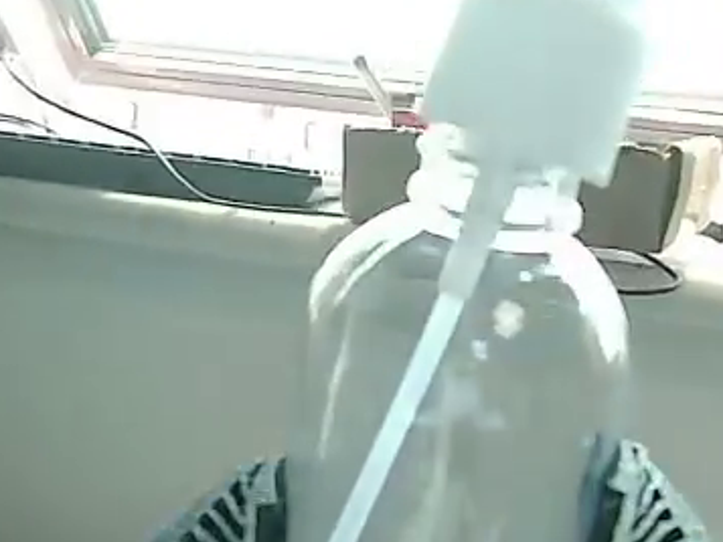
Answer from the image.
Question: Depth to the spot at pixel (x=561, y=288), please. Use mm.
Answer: about 110 mm

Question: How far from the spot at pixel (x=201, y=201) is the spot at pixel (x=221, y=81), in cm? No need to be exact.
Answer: about 50 cm

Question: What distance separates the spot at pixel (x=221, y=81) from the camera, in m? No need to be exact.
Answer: about 1.00 m

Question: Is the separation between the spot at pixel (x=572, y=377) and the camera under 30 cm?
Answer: yes

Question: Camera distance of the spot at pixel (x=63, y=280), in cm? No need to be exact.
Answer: about 59 cm

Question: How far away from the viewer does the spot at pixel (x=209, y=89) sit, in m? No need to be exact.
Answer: about 1.02 m

